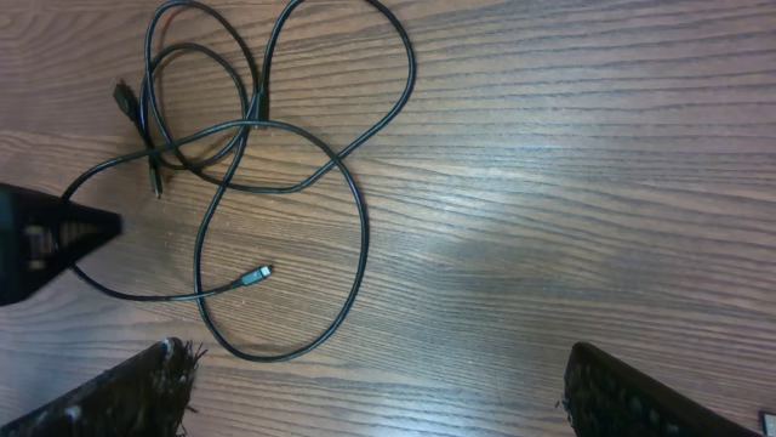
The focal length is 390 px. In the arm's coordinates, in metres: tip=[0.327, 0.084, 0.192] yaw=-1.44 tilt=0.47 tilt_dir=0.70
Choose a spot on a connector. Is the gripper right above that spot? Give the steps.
Connector: at (262, 272)
Going straight down, the gripper lands at: (459, 255)
Error right in the image ≈ -0.163 m
Error up in the image ≈ -0.020 m
Image right, in the arm's axes = (cos(yaw), sin(yaw)) = (cos(-1.44), sin(-1.44)) = (0.130, -0.991)
Image up, in the arm's axes = (-sin(yaw), cos(yaw)) = (0.991, 0.130)
Move = error right × image right + error up × image up = -0.163 × (0.130, -0.991) + (-0.020) × (0.991, 0.130) = (-0.041, 0.159) m
Goal = tip + move = (0.327, 0.084) + (-0.041, 0.159) = (0.286, 0.243) m
Length of the move = √((-0.041)² + 0.159²) = 0.164 m
Lined up (within 0.02 m)? 0.164 ≥ 0.02, so no
